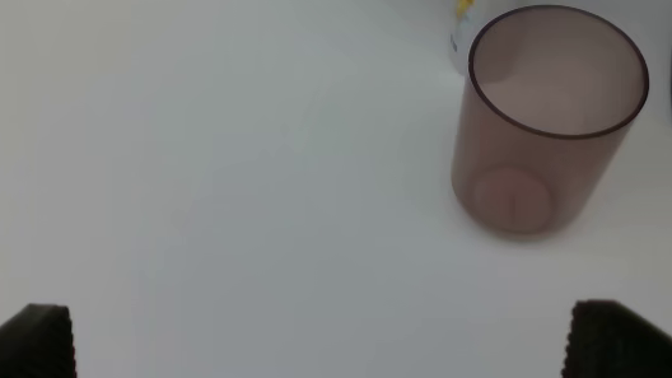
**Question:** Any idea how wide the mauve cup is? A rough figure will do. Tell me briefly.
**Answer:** Probably around 6 cm.

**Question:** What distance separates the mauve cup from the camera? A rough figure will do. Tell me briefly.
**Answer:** I'd say 35 cm.

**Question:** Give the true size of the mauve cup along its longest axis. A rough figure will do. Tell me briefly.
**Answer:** I'd guess 10 cm.

